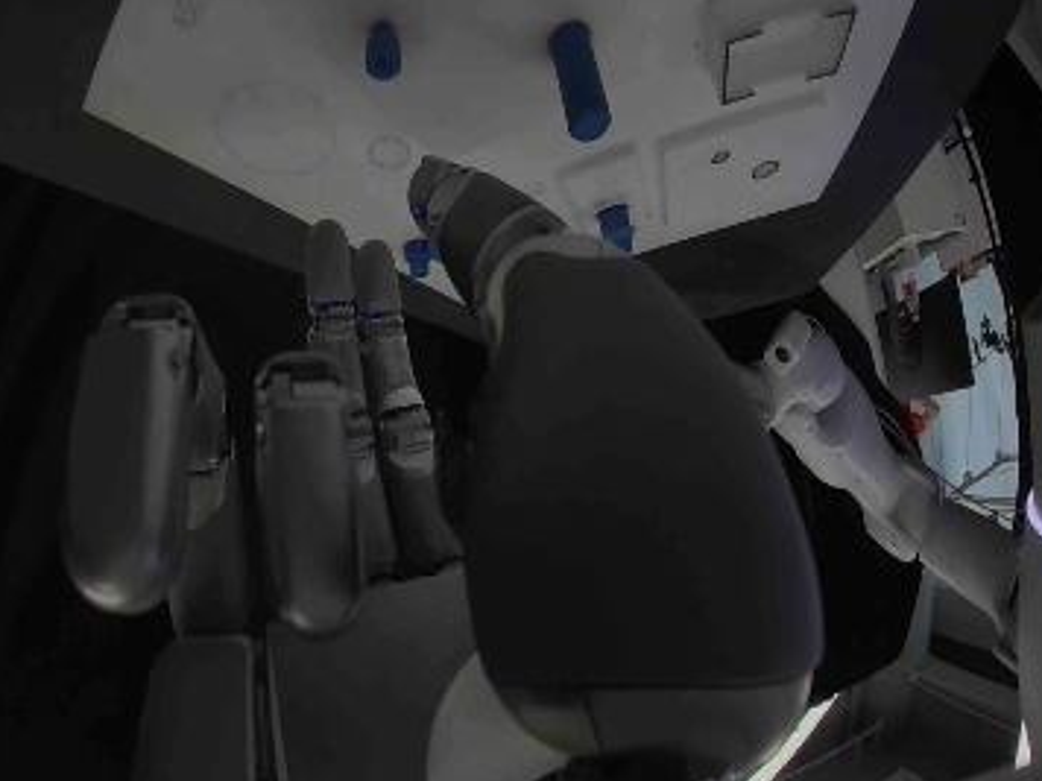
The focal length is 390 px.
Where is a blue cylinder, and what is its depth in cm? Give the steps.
Location: (581, 92)
Opposite edges: (566, 25), (593, 139)
Span in pixels = √((593 - 566)² + (139 - 25)²) = 117 px
True span ≈ 4.0 cm
Distance = focal length · true span / span in pixels = 390 · 4.0 / 117 = 13.3 cm
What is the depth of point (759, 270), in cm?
47.7
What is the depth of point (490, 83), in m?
0.158
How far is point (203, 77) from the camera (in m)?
0.139
